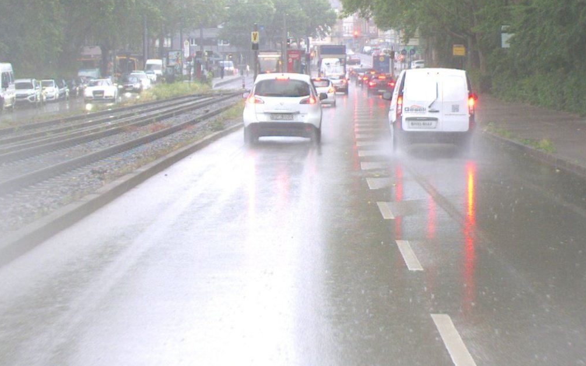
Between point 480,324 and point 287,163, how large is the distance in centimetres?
3321

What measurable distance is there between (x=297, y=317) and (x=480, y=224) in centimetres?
2903

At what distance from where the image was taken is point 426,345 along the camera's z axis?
444 inches

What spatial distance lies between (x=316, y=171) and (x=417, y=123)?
5.05 meters

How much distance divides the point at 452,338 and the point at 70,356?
7.47ft

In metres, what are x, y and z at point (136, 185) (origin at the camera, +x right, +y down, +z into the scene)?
(-2.01, 0.03, 25.74)

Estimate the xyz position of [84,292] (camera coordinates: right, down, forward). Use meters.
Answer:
(-1.42, 0.74, 13.70)

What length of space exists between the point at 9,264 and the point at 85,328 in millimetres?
3860

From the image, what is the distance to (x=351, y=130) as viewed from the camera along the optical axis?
45.5m

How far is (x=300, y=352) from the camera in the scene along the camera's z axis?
434 inches

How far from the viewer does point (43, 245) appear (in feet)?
57.1

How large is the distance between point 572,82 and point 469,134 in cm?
3717

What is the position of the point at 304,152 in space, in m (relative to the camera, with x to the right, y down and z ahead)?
(0.27, -0.67, 45.37)

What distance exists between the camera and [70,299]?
44.2 feet

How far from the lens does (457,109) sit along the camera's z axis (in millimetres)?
41056

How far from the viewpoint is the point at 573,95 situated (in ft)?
256

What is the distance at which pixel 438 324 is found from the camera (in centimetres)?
1211

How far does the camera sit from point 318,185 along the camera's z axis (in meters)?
45.4
